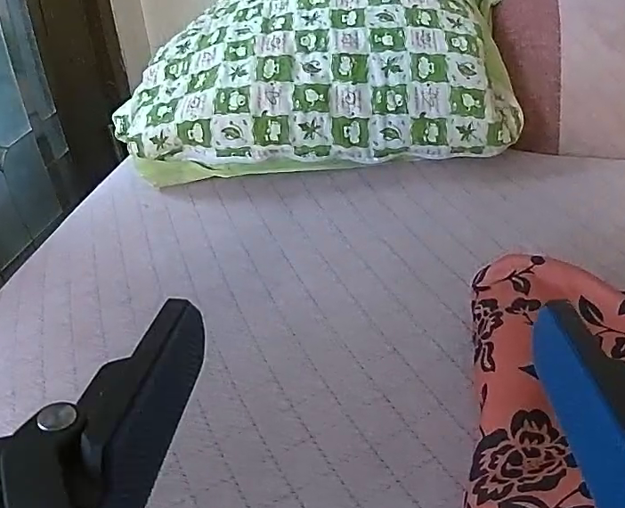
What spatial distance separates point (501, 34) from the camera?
2.376 feet

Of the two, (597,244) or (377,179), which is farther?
(377,179)

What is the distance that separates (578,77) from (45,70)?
3.159 feet

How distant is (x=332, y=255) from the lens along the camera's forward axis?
2.109 ft

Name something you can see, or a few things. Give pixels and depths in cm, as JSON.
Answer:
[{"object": "pink quilted bed", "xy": [323, 265], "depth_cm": 63.1}, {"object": "green checked pillow", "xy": [323, 68], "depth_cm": 65.3}]

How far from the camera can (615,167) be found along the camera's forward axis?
68.4cm

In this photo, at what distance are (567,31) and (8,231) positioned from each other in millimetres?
1007

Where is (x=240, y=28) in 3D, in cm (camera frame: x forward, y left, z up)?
(68.9, 10.1, 29.9)

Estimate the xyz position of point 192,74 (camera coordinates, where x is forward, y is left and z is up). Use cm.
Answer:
(69.2, 16.4, 23.4)

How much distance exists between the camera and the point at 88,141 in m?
1.108

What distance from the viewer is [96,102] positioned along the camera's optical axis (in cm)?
111.1

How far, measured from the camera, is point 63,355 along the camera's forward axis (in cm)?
55.4

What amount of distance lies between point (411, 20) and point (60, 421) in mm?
669

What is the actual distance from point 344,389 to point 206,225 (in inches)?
13.45

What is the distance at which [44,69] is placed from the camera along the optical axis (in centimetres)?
95.2

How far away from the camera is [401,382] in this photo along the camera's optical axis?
47.3 centimetres

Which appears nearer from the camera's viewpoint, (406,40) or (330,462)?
(330,462)

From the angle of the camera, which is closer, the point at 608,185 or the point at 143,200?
the point at 608,185
